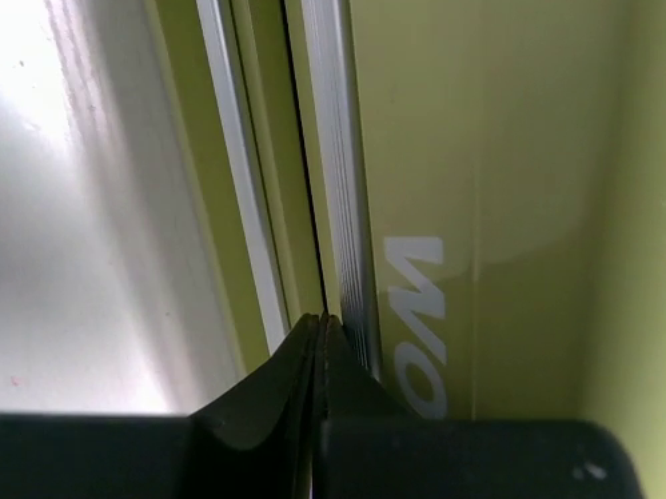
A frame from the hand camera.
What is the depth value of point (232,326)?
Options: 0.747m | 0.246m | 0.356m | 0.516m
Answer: 0.246m
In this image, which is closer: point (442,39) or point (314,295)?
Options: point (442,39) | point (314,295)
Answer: point (442,39)
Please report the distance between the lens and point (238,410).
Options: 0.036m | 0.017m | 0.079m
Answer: 0.079m
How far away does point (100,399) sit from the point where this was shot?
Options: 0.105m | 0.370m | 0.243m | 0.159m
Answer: 0.243m
